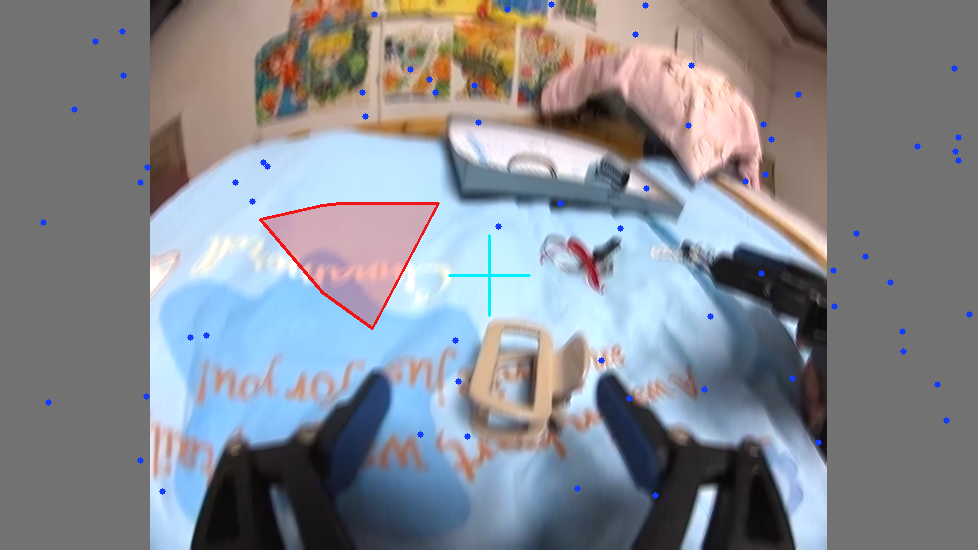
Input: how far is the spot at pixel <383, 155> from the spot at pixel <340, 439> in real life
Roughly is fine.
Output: around 32 cm
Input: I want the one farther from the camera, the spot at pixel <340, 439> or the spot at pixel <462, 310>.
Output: the spot at pixel <462, 310>
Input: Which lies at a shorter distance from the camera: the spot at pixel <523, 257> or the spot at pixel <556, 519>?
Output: the spot at pixel <556, 519>
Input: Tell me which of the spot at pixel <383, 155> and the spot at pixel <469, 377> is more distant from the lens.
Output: the spot at pixel <383, 155>
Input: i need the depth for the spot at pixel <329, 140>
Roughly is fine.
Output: around 28 cm
